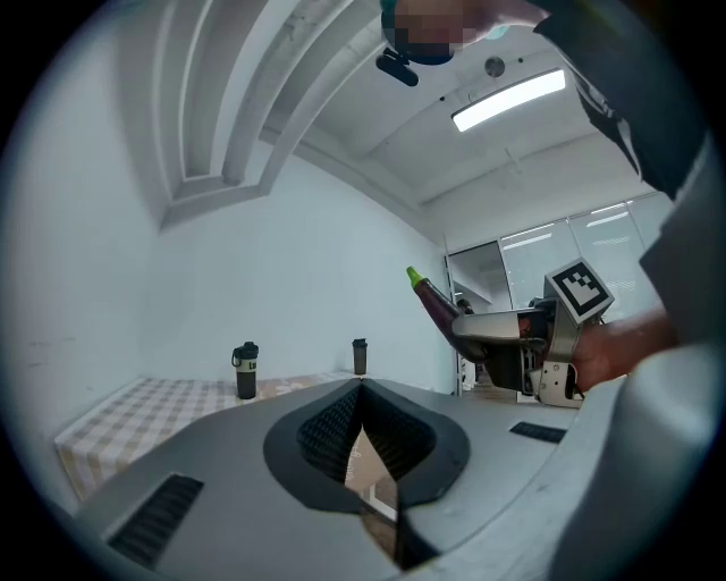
Input: which of the eggplant at (433,301) and pixel (321,251) does the camera see from farther away
Reply in plain English.
Output: That would be pixel (321,251).
Input: So how far away from us is pixel (504,229) in this picture (centimetres)? Roughly is fine. Reply in plain English.
Output: That's 206 cm.
Input: How far is pixel (490,208) from where the picture was taken (centimetres)? Roughly is fine. Reply in plain English.
Output: I'd say 218 cm.
Input: What's farther from the viewpoint: pixel (359,213) or pixel (437,413)? Reply in plain English.
Output: It's pixel (359,213).
Input: I'd like the distance from the camera to pixel (383,194). [centimetres] Roughly is fine. Reply in plain English.
Output: Somewhere near 209 cm.
